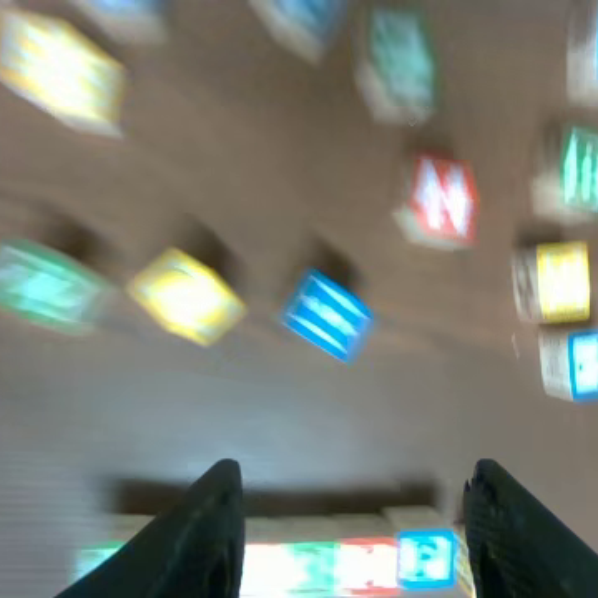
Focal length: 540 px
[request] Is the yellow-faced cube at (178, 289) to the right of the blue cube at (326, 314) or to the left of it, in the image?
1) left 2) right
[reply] 1) left
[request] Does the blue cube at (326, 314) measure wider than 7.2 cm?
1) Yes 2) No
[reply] 2) No
